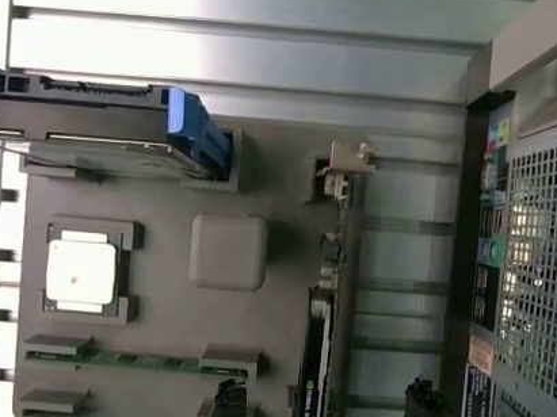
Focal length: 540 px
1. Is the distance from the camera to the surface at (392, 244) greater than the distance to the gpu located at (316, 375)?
yes
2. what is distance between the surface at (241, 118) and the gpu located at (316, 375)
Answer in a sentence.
The direct distance between the surface at (241, 118) and the gpu located at (316, 375) works out to 6.8 inches.
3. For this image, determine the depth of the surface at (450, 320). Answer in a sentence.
From the lens, the surface at (450, 320) is about 13.0 inches away.
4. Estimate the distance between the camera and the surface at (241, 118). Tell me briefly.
The surface at (241, 118) is at a depth of 13.9 inches.
